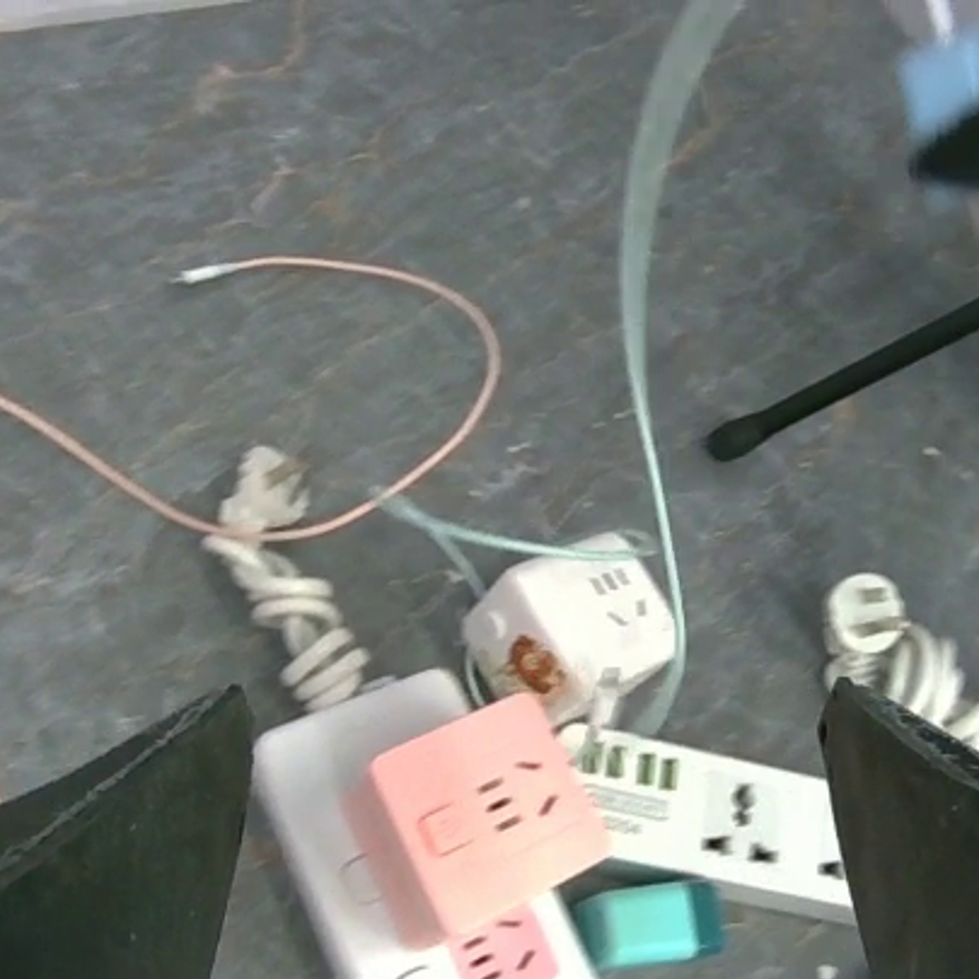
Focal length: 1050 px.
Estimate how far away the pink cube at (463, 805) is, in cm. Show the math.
Actual span ≈ 5.8 cm
Edge pixels: (428, 734), (514, 907)
Span in pixels = √((514 − 428)² + (907 − 734)²) = 193 px
Distance = focal length × actual span / span in pixels = 1050 × 5.8 / 193 = 31.6 cm
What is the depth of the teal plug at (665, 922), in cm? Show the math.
Actual span ≈ 5.1 cm
Edge pixels: (581, 933), (720, 916)
Span in pixels = √((720 − 581)² + (933 − 916)²) = 140 px
Distance = focal length × actual span / span in pixels = 1050 × 5.1 / 140 = 38.2 cm
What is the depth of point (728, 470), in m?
0.52
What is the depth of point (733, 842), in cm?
40.4
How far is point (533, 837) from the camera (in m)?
0.32
